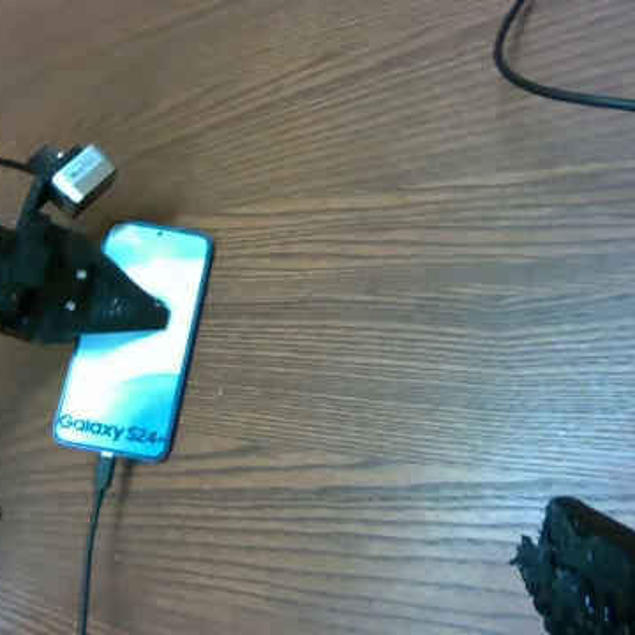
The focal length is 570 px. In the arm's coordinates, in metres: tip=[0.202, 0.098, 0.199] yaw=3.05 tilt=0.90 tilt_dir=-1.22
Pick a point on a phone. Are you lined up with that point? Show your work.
Phone: at (126, 378)
Where the gripper would land, going straight down: (479, 530)
Gap right in the picture ~ -0.214 m
Gap up in the picture ~ 0.095 m
Picture right, in the arm's axes = (cos(yaw), sin(yaw)) = (cos(3.05), sin(3.05)) = (-0.996, 0.091)
Picture up, in the arm's axes = (-sin(yaw), cos(yaw)) = (-0.091, -0.996)
Move = gap right * picture right + gap up * picture up = -0.214 * (-0.996, 0.091) + 0.095 * (-0.091, -0.996) = (0.204, -0.114) m
Goal = tip + move = (0.202, 0.098) + (0.204, -0.114) = (0.406, -0.016) m
Distance to move = sqrt(0.204**2 + (-0.114)**2) = 0.234 m
Lined up (within 0.02 m)? 0.234 >= 0.02, so no
